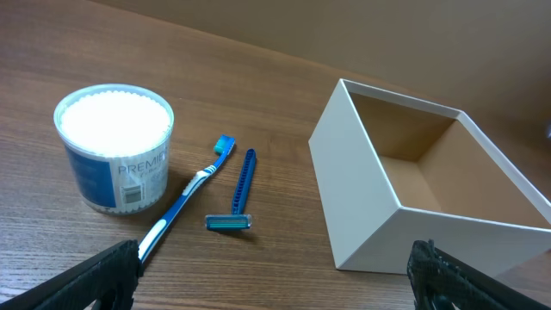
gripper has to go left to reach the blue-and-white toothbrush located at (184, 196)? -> Yes.
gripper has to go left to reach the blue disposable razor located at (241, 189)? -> Yes.
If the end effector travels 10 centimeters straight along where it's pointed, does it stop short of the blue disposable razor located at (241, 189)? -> Yes.
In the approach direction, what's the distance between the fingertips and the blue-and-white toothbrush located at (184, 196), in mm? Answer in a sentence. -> Moving straight along its axis, the tool tip reaches the level of the blue-and-white toothbrush located at (184, 196) after 149 millimeters.
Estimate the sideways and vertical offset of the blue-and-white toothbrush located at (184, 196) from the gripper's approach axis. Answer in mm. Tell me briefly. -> Go 86 millimeters left and 79 millimeters down.
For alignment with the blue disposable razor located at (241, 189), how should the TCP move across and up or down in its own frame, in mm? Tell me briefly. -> Move 36 millimeters left and 89 millimeters down.
